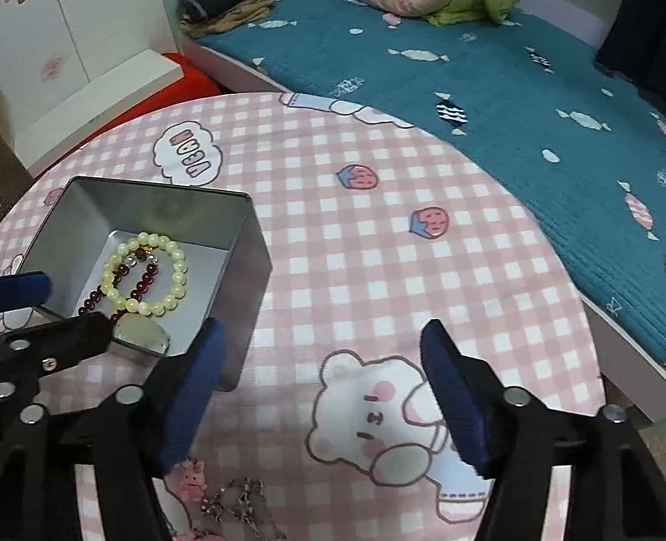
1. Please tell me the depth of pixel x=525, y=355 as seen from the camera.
About 0.202 m.
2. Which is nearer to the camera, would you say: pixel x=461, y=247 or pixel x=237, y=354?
Pixel x=237, y=354.
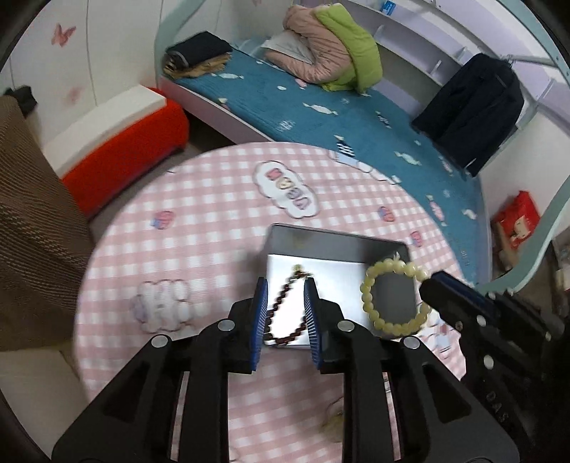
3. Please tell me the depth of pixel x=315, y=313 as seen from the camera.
About 0.090 m.
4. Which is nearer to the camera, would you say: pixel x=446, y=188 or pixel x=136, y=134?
Pixel x=136, y=134.
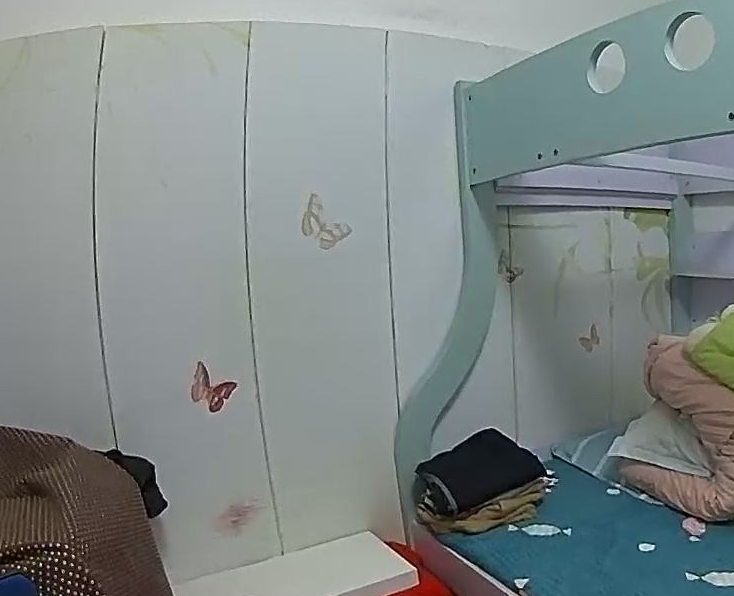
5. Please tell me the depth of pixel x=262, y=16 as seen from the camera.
About 1.586 m.
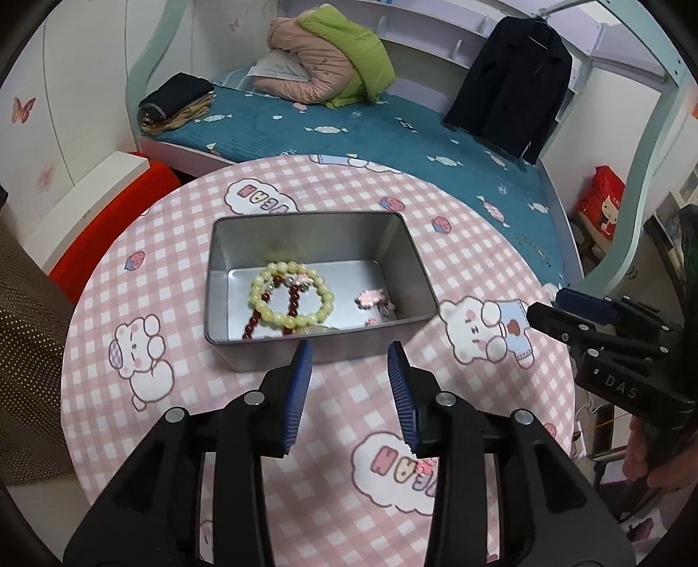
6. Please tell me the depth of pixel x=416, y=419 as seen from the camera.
About 0.070 m.
